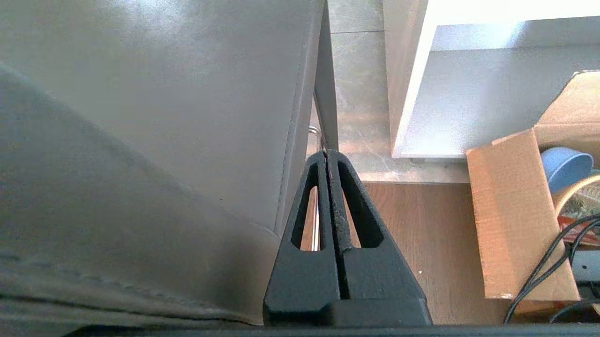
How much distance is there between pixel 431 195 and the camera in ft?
2.471

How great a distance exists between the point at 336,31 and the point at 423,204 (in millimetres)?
652

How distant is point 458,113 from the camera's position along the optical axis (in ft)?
2.361

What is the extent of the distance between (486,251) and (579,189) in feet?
0.630

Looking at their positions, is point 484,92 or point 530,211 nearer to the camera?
point 530,211

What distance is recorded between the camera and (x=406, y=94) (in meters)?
0.516

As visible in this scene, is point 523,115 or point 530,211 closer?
point 530,211

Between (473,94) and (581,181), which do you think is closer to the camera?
(581,181)

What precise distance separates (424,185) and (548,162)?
0.257 metres

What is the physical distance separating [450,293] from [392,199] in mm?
243

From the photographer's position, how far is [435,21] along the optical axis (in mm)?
382

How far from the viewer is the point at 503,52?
0.787 m

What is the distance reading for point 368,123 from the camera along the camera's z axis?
888 mm

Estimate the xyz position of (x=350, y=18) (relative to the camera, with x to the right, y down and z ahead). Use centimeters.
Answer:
(16.2, -52.5, 103.4)

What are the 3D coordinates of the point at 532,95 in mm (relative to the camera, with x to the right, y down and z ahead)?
(560, -184, 729)

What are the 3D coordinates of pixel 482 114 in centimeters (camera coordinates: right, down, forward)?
(42.8, -13.3, 71.8)

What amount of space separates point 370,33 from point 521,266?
32.58 inches

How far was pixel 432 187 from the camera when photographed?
2.480ft

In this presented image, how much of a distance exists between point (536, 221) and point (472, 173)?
0.159 metres

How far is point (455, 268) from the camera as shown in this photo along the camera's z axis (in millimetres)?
665

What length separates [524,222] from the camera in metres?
0.503
